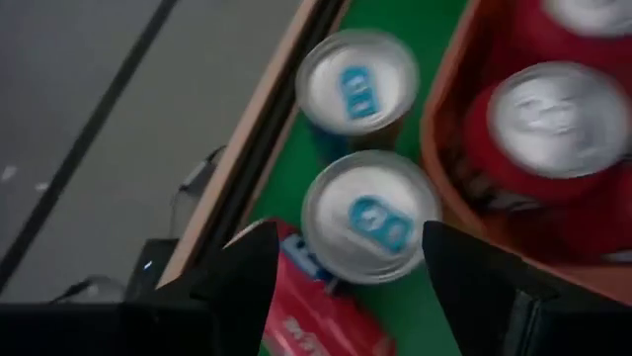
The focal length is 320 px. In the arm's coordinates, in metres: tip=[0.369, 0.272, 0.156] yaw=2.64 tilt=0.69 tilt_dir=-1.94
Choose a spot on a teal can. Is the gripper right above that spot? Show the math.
Teal can: pixel (370, 216)
Going straight down, the gripper lands at: (348, 242)
Offset right in the image ~ 0.008 m
Offset up in the image ~ 0.010 m
Image right, in the arm's axes = (cos(yaw), sin(yaw)) = (cos(2.64), sin(2.64)) = (-0.877, 0.481)
Image up, in the arm's axes = (-sin(yaw), cos(yaw)) = (-0.481, -0.877)
Move = offset right * image right + offset up * image up = 0.008 * (-0.877, 0.481) + 0.010 * (-0.481, -0.877) = (-0.012, -0.005) m
Goal = tip + move = (0.369, 0.272) + (-0.012, -0.005) = (0.357, 0.267) m
Length of the move = sqrt((-0.012)**2 + (-0.005)**2) = 0.013 m
Lined up (within 0.02 m)? 0.013 < 0.02, so yes
